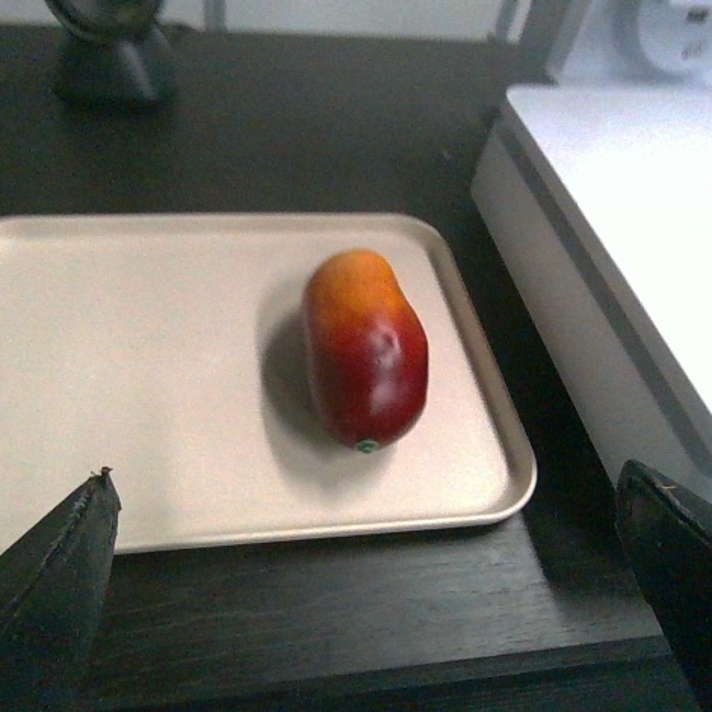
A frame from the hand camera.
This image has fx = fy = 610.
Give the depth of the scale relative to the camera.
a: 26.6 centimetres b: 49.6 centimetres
a
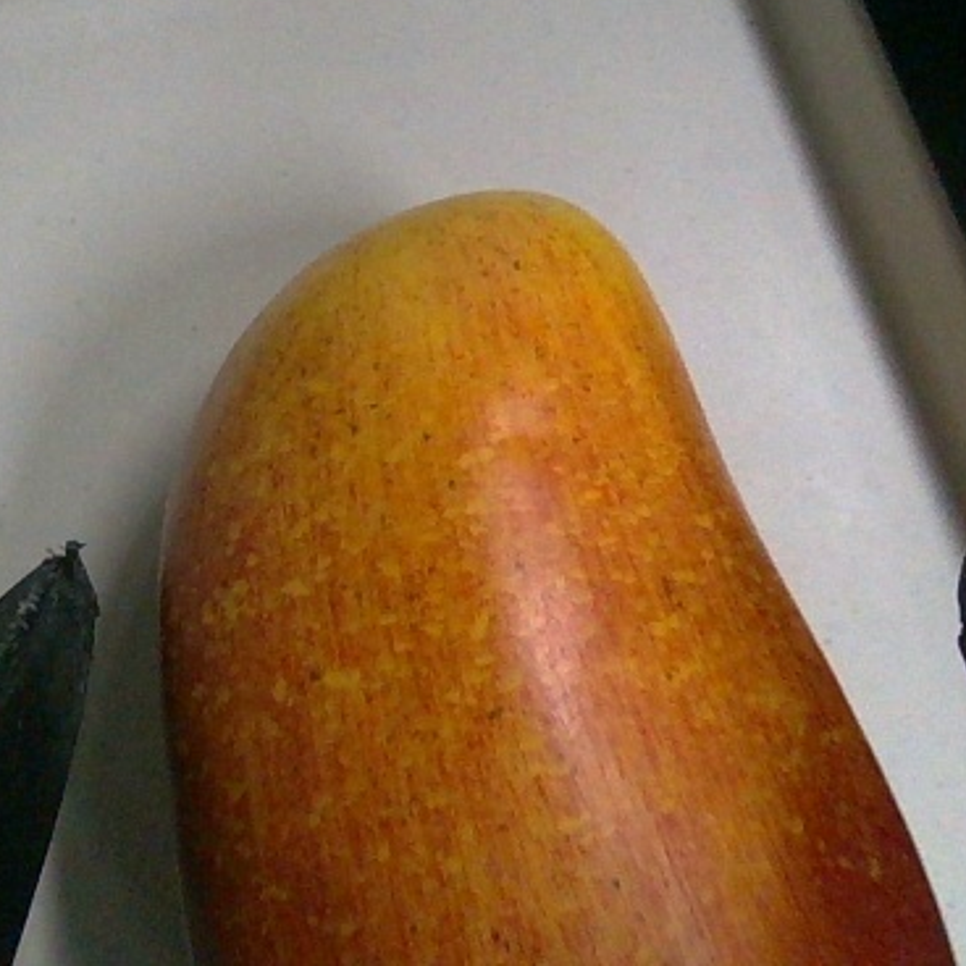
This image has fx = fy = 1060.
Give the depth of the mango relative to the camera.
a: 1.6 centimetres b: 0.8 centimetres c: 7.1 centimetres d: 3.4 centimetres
c
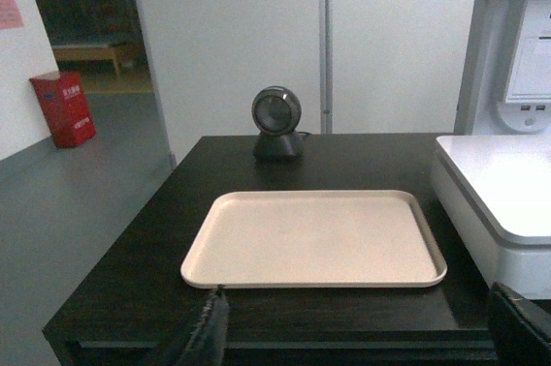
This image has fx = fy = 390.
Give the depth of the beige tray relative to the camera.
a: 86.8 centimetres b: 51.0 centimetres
b
